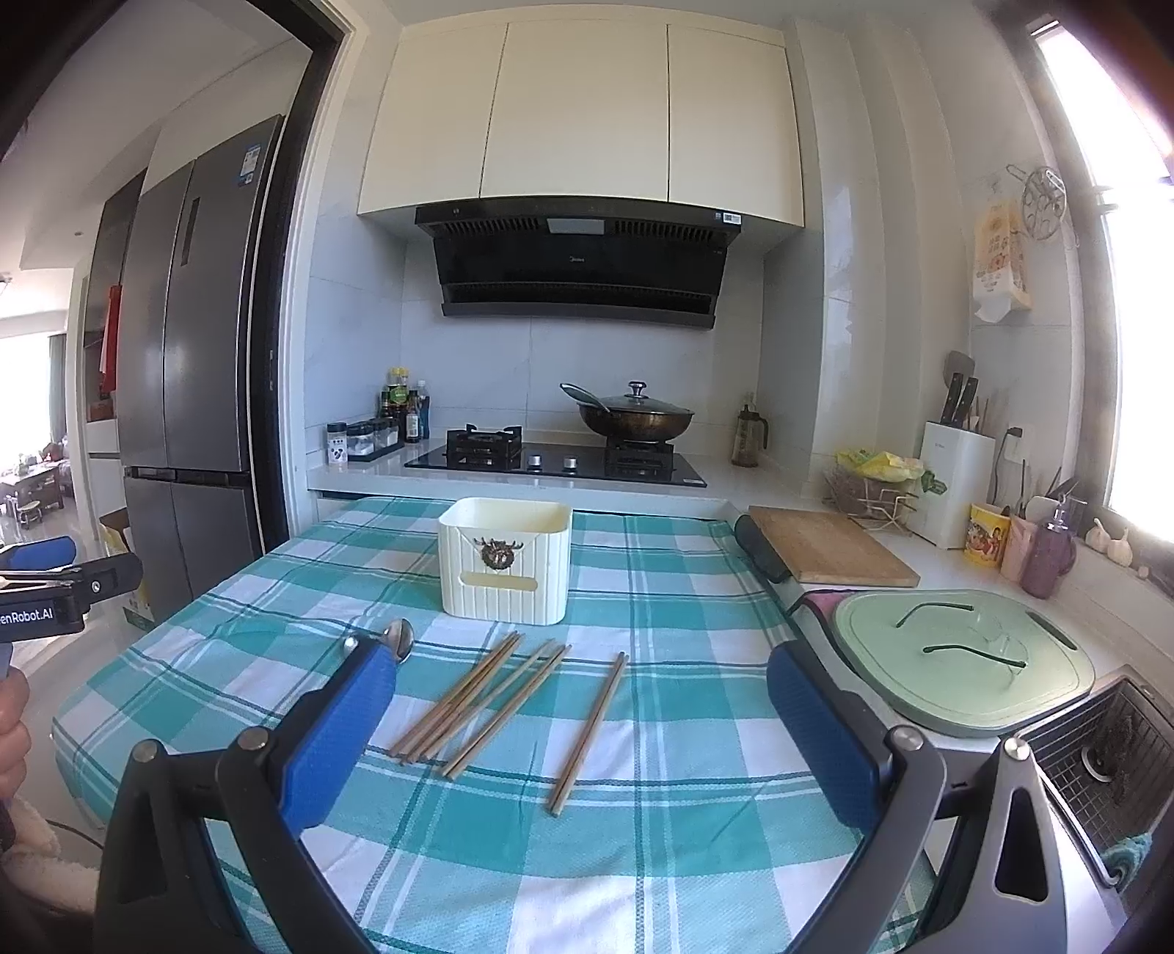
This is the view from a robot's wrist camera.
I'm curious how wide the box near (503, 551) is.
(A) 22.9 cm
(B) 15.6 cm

B

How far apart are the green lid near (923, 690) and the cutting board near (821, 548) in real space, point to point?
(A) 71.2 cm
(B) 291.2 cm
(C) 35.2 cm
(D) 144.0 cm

C

